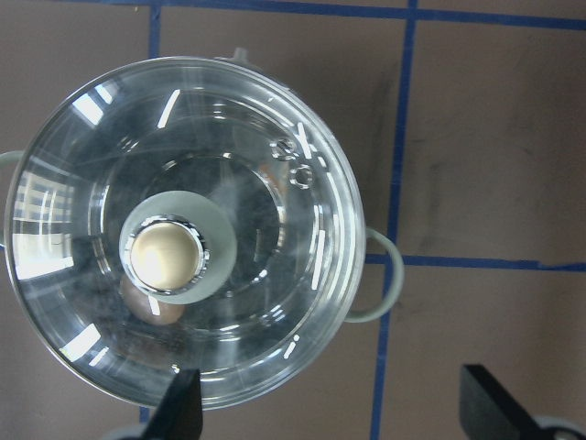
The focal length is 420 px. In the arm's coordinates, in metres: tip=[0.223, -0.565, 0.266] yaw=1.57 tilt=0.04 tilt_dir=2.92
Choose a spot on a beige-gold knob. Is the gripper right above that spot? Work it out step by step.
Beige-gold knob: pixel (166, 256)
Spot straight below the gripper: (310, 288)
Error right in the image ≈ -0.077 m
Error up in the image ≈ 0.039 m
Image right, in the arm's axes = (cos(yaw), sin(yaw)) = (cos(1.57), sin(1.57)) = (0.001, 1.000)
Image up, in the arm's axes = (-sin(yaw), cos(yaw)) = (-1.000, 0.001)
Move = error right × image right + error up × image up = -0.077 × (0.001, 1.000) + 0.039 × (-1.000, 0.001) = (-0.039, -0.077) m
New position = tip + move = (0.223, -0.565) + (-0.039, -0.077) = (0.184, -0.642) m
Length of the move = √((-0.039)² + (-0.077)²) = 0.086 m
Lined up (within 0.02 m)? 0.086 ≥ 0.02, so no
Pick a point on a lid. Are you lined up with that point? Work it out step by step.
Lid: pixel (186, 224)
Spot straight below the gripper: (310, 288)
Error right in the image ≈ -0.068 m
Error up in the image ≈ 0.054 m
Image right, in the arm's axes = (cos(yaw), sin(yaw)) = (cos(1.57), sin(1.57)) = (0.001, 1.000)
Image up, in the arm's axes = (-sin(yaw), cos(yaw)) = (-1.000, 0.001)
Move = error right × image right + error up × image up = -0.068 × (0.001, 1.000) + 0.054 × (-1.000, 0.001) = (-0.054, -0.068) m
New position = tip + move = (0.223, -0.565) + (-0.054, -0.068) = (0.169, -0.633) m
Length of the move = √((-0.054)² + (-0.068)²) = 0.087 m
Lined up (within 0.02 m)? 0.087 ≥ 0.02, so no
